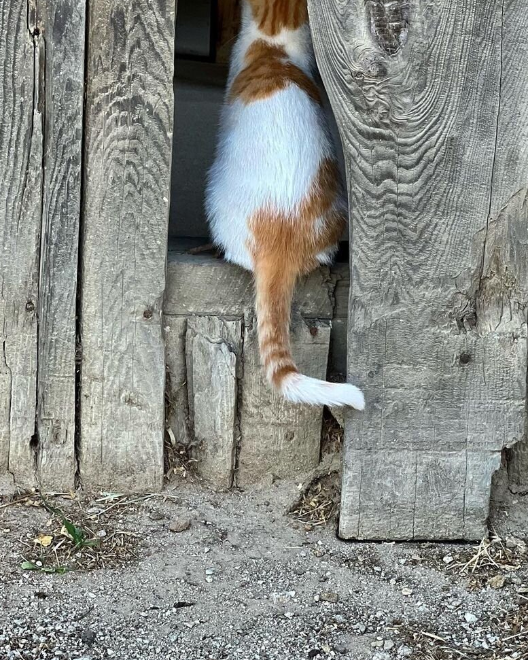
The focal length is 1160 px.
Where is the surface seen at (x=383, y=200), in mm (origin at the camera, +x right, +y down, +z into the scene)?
(317, -342, 3052)

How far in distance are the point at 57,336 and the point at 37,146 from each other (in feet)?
1.78

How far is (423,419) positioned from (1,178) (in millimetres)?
1333

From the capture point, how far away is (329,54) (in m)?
2.95

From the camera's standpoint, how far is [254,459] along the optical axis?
349 cm

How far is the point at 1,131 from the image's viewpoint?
308 centimetres

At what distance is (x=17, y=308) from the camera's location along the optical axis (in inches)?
128

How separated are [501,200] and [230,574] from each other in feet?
4.06

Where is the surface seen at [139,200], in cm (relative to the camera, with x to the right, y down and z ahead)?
(-34, -36, 316)

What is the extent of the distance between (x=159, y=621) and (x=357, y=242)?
43.5 inches

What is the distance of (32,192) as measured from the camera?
3.14 metres

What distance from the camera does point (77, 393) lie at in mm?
3359

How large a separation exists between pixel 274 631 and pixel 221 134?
1504mm

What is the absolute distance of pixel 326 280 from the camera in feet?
11.1

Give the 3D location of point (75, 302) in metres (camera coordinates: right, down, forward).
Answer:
(-0.53, -0.08, 3.25)

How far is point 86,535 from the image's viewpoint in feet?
10.6

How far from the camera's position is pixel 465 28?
2920mm

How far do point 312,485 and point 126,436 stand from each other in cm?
58

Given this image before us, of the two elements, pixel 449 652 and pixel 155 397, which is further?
pixel 155 397

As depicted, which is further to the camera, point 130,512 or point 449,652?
point 130,512
